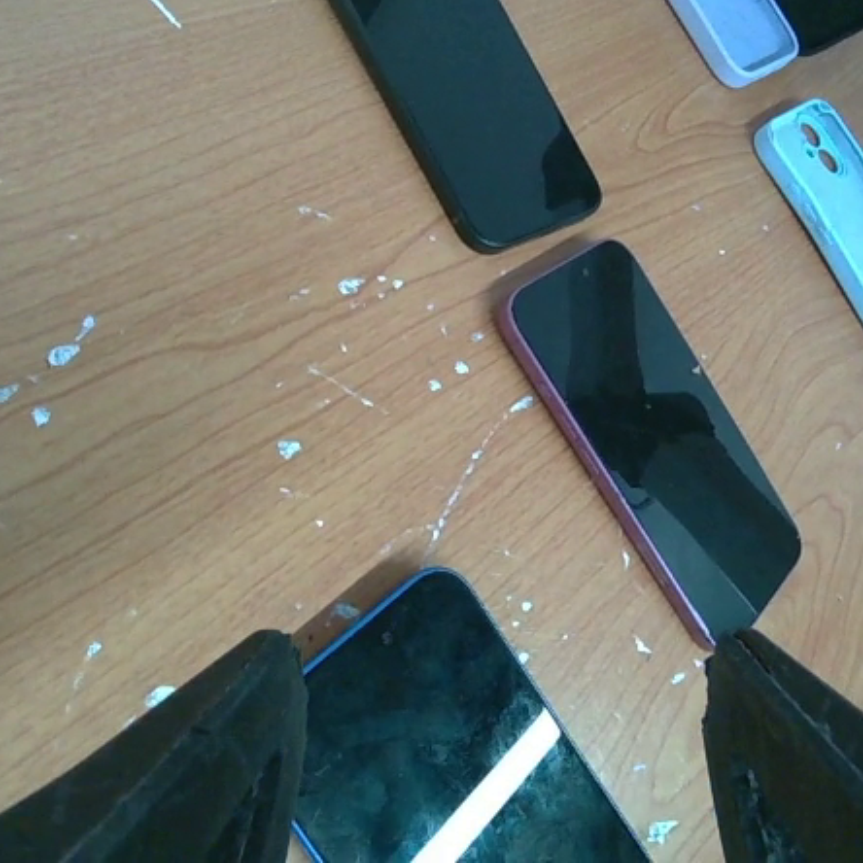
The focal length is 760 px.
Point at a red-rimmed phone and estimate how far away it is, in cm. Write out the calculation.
Location: (657, 426)
Opposite edges: (548, 265), (763, 608)
Span in pixels = √((763 - 548)² + (608 - 265)²) = 405 px
Actual span ≈ 14.7 cm
Depth = focal length × actual span / span in pixels = 760 × 14.7 / 405 = 27.6 cm
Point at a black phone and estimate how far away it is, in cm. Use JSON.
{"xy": [453, 76], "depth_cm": 27.6}
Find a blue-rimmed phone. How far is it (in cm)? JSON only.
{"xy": [444, 747], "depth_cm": 19.5}
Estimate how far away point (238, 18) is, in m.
0.243
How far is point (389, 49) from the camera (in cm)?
26.3
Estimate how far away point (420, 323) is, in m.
0.244
